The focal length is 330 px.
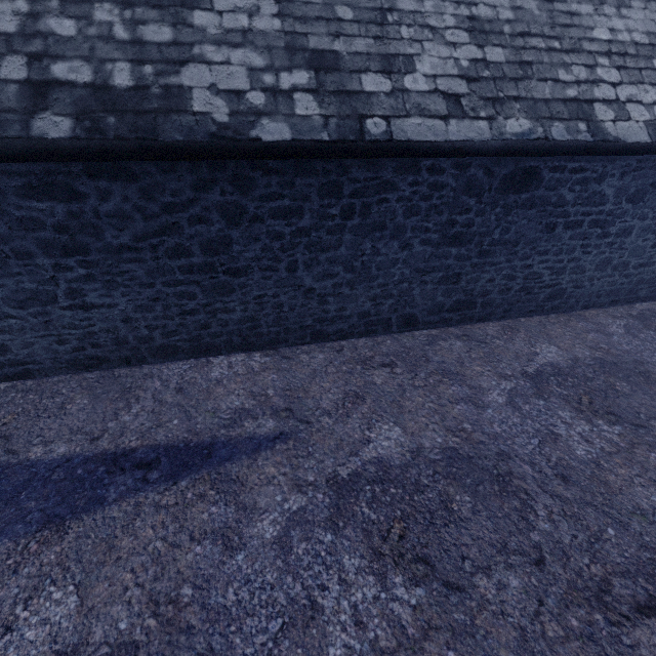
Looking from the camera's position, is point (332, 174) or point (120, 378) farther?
point (120, 378)

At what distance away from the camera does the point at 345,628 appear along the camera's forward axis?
8.21ft

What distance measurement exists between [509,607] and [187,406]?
3844 millimetres

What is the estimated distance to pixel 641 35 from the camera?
4.89m

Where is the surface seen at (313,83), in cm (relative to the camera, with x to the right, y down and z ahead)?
(-17, -275, 369)

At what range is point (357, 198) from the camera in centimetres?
415

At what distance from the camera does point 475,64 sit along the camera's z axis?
4184 millimetres

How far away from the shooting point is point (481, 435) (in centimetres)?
397

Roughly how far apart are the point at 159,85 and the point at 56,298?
2730 mm

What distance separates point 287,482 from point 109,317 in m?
3.13

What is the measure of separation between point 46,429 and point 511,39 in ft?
25.3

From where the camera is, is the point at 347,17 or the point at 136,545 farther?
the point at 347,17

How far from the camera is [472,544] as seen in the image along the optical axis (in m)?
3.00

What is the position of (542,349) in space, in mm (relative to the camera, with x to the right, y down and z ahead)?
(3519, 344, 5375)

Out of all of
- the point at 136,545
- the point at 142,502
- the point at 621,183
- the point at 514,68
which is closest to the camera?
the point at 136,545

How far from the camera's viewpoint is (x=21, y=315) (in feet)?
13.2

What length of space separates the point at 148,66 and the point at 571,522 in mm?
6217

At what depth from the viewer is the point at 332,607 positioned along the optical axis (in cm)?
261

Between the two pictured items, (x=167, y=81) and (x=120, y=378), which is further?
(x=120, y=378)

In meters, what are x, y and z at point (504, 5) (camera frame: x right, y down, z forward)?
(2.42, -4.41, 4.49)

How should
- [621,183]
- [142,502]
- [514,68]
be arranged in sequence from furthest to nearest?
[621,183]
[514,68]
[142,502]

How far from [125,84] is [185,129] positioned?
0.75 meters

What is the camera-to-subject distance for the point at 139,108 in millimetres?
3256
